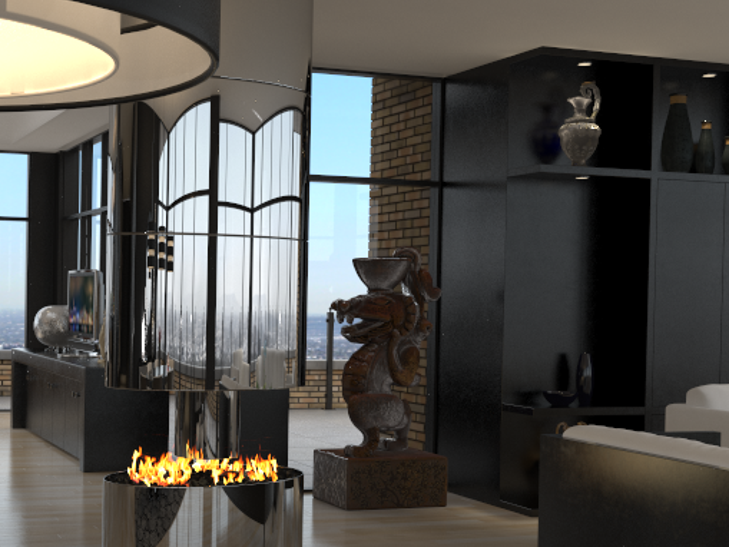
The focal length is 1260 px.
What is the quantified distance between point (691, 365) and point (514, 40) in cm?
228

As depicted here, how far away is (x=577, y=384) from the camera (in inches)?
311

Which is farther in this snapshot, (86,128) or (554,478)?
(86,128)

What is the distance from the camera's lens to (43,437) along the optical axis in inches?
409

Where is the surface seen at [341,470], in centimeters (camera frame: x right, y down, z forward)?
(-14, 117, 753)

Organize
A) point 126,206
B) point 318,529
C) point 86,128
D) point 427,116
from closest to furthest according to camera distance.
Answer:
point 126,206 < point 318,529 < point 427,116 < point 86,128

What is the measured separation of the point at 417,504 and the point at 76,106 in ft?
22.2

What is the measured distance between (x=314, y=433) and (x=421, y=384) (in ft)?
2.74

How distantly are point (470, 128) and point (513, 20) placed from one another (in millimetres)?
1440

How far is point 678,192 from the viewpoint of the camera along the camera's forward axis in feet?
26.0

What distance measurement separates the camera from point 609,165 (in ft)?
26.7

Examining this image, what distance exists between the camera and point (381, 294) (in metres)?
7.78

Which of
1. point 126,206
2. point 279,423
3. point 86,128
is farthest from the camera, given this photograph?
point 86,128

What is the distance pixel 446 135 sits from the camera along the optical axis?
8521mm

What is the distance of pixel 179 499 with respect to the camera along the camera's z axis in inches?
185

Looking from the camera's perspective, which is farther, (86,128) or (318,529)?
(86,128)

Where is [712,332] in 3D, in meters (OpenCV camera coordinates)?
(2.12, 0.37, 8.04)

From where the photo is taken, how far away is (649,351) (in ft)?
25.7

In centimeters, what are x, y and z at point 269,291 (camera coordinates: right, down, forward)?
(-37, 7, 490)

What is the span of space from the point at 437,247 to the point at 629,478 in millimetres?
4221

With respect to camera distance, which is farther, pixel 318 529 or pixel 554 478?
pixel 318 529

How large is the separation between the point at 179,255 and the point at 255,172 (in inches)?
17.5

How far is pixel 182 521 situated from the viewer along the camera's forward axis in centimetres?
469
